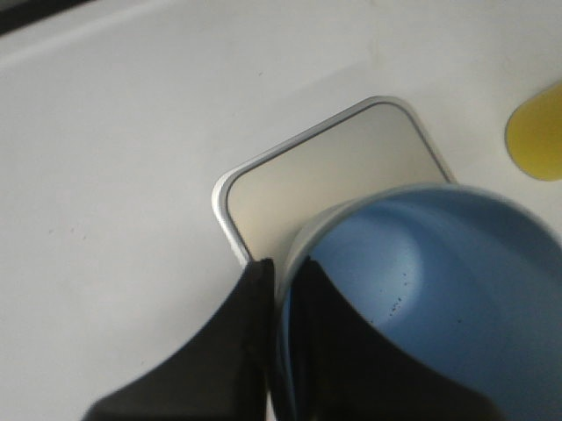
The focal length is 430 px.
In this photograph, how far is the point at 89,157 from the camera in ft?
0.952

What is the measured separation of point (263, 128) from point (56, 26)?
0.527 feet

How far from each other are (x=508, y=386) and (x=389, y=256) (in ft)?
0.208

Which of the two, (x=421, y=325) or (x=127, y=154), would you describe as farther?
(x=127, y=154)

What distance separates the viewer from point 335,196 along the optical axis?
26.3cm

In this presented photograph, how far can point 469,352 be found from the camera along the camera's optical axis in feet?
0.524

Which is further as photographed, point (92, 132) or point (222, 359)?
point (92, 132)

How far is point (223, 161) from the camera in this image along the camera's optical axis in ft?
0.981

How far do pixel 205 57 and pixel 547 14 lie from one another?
278 millimetres

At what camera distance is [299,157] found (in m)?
0.265

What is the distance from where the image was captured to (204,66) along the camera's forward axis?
0.310 metres

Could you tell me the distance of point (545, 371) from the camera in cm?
13.9

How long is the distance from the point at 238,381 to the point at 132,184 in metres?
0.247

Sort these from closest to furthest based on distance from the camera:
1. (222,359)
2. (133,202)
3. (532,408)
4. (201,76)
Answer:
(222,359), (532,408), (133,202), (201,76)

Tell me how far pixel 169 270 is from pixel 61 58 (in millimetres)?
165

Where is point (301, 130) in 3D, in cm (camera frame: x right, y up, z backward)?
(1.4, 4.4, -30.8)

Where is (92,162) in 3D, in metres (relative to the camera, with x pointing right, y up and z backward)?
(-0.126, 0.019, -0.290)

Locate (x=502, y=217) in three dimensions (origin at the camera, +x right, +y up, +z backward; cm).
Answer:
(8.4, -1.0, -16.6)

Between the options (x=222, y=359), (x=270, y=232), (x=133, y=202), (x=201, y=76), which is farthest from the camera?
(x=201, y=76)

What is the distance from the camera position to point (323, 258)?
0.194 m

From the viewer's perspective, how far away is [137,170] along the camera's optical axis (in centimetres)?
29.2

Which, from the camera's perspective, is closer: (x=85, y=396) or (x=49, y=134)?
(x=85, y=396)

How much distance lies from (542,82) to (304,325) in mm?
339
